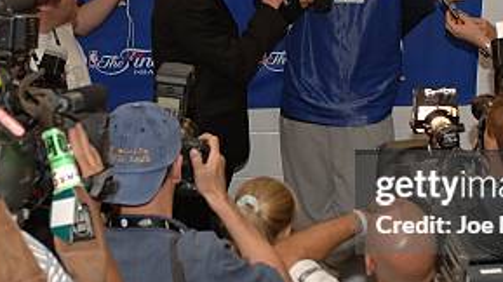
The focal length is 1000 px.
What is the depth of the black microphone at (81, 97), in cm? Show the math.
Edge pixels: (60, 101), (108, 97)
Real size parallel to the image plane ≈ 9.0 cm
Apparent size = √((108 − 60)² + (101 − 97)²) = 48 px
Distance from the camera = focal length × real size ÷ apparent size = 1000 × 9.0 ÷ 48 = 187.5 cm
